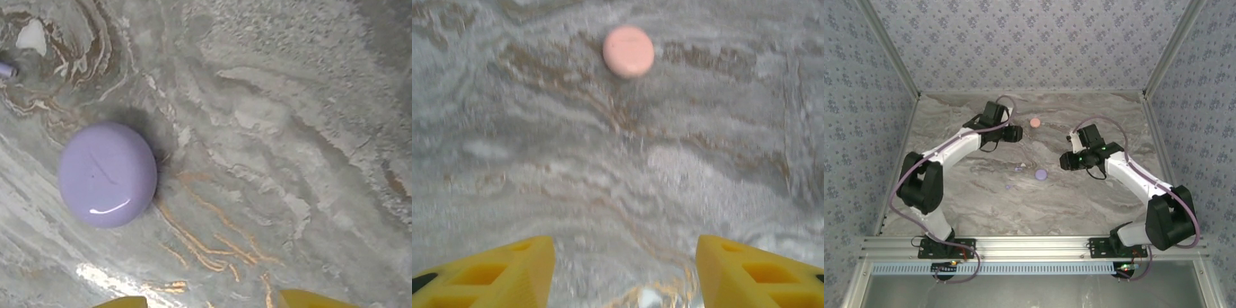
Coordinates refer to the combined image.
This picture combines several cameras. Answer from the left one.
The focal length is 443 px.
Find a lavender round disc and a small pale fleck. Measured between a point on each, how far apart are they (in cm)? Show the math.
Lavender round disc: at (107, 173), depth ≈ 19.6 cm
Small pale fleck: at (32, 38), depth ≈ 23.8 cm
Gap across the image ≈ 8.7 cm
Depth gap = 23.8 − 19.6 = 4.2 cm
Straight-line distance = √(gap across the image² + depth gap²) = √(8.7² + 4.2²) = 9.7 cm
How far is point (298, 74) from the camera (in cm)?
18.8
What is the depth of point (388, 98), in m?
0.17
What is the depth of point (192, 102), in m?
0.20
